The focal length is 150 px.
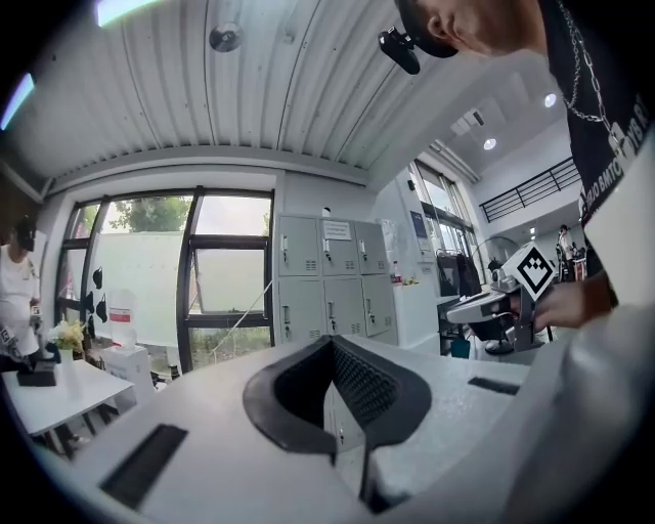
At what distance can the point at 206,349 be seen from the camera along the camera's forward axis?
1.230 meters

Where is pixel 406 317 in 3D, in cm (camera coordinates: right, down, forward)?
(61.7, 46.1, 113.5)

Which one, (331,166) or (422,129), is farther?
(331,166)

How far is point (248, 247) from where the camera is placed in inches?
62.97

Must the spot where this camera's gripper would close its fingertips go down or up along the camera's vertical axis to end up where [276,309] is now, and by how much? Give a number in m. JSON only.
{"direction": "down", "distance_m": 0.237}

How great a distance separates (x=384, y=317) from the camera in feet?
3.688

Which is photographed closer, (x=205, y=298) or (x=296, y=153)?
(x=205, y=298)

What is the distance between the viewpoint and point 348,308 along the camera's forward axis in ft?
3.406

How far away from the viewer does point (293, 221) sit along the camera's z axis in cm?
105.0

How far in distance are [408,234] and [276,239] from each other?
1.925 metres

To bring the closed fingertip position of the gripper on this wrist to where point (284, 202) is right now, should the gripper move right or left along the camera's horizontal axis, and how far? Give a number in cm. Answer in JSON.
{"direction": "left", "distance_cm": 49.2}

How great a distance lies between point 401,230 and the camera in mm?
1579

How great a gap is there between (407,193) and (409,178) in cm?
49.9

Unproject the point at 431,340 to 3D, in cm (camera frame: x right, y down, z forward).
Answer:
(92.2, 72.8, 117.6)

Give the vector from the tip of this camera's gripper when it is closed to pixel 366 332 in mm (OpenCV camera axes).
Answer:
(256, 462, 932)

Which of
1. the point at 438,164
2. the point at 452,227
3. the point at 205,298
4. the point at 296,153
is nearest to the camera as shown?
the point at 205,298

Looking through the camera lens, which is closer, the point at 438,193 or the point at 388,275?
the point at 388,275

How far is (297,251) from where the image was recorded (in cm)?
100.9

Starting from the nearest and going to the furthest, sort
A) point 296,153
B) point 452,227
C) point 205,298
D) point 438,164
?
point 205,298, point 296,153, point 452,227, point 438,164

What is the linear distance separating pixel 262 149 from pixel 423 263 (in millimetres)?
2631

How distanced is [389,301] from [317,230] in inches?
31.02

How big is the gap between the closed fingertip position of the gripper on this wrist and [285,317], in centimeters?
86.2

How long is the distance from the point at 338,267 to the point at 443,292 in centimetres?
209.6

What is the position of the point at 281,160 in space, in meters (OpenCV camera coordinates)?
(-0.544, -1.138, 1.529)

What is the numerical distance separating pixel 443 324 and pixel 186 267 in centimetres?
297.9

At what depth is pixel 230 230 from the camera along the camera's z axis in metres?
1.600

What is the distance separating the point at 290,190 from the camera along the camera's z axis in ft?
5.286
